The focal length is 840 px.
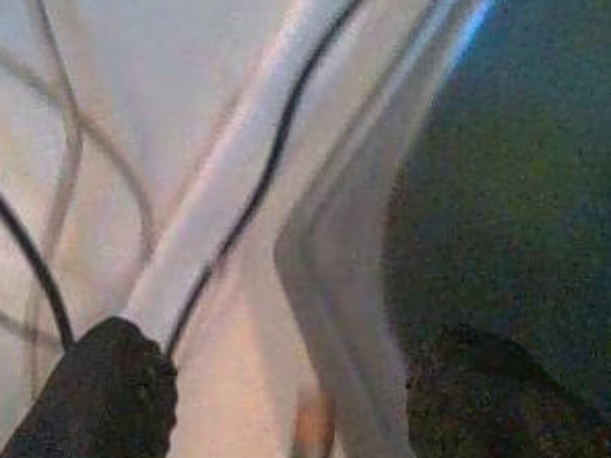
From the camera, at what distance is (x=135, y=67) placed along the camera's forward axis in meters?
0.445

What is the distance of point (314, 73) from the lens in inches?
17.82

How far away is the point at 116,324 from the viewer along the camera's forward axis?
0.330ft

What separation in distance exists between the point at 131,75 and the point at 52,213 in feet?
0.284

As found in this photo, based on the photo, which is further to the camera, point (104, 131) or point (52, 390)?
point (104, 131)

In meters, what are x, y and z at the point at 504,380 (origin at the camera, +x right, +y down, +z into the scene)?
(0.020, 0.016, 0.086)

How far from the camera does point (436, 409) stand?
0.305 ft

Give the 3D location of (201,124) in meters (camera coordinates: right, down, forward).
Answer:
(-0.059, -0.057, 0.471)

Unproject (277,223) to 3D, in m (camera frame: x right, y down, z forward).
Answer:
(-0.015, -0.002, 0.442)

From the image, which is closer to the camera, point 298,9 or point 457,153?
point 457,153

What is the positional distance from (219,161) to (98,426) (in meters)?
0.400

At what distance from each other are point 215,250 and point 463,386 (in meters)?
0.398

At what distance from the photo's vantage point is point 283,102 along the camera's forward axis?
1.503 feet

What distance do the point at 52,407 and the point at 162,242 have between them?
41.4cm

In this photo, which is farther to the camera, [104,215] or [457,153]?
[104,215]

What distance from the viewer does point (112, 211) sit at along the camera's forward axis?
1.553 feet

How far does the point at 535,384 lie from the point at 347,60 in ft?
1.229

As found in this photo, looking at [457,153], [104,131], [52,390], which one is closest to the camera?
[52,390]

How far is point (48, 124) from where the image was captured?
0.432 metres

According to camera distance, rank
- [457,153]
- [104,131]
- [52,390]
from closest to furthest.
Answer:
[52,390], [457,153], [104,131]

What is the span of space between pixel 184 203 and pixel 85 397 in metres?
0.404

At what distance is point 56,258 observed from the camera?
0.471 meters

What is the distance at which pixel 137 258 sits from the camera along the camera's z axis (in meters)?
0.492
